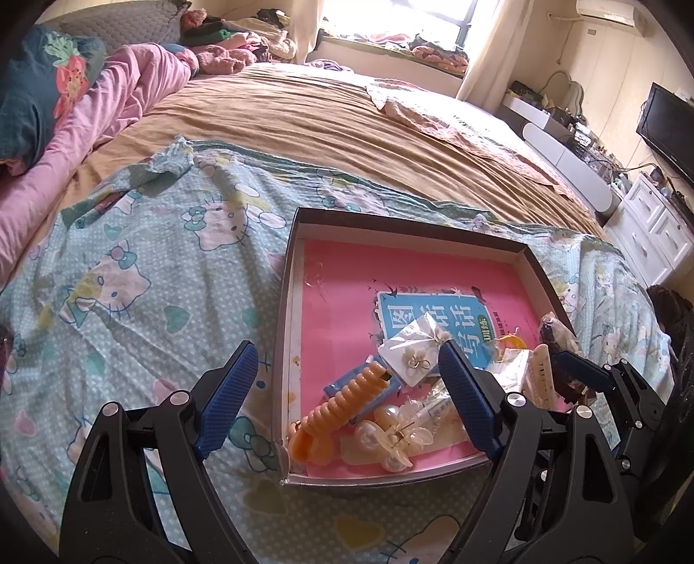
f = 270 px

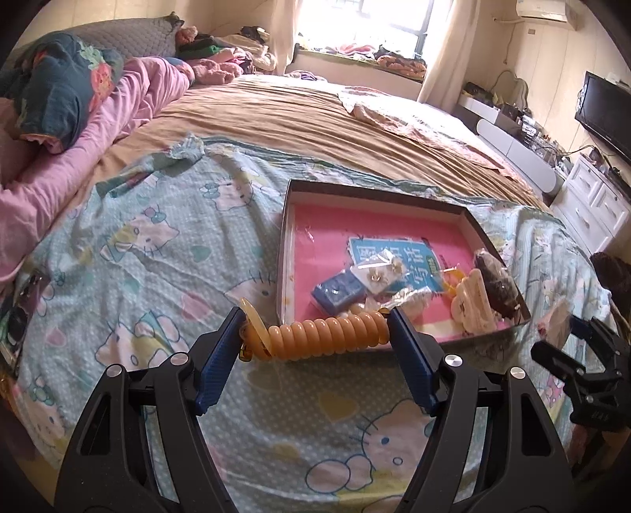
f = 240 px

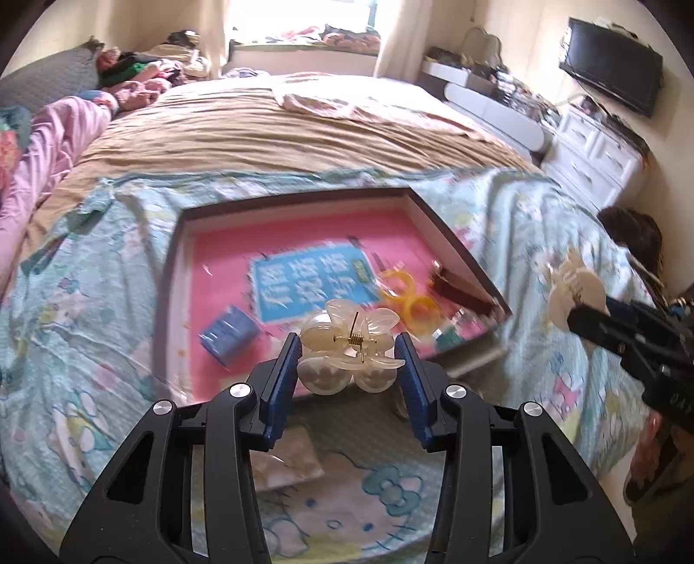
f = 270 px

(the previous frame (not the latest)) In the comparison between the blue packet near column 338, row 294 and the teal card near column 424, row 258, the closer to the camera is the blue packet.
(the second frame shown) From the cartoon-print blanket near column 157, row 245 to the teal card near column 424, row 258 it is 340 millimetres.
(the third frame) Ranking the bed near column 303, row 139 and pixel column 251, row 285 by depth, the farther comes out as the bed near column 303, row 139.
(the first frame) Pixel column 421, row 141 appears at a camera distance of 566 millimetres.
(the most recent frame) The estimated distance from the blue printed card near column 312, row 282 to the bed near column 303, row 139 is 399 millimetres.
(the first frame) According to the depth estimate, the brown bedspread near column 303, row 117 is 536 millimetres from the camera.
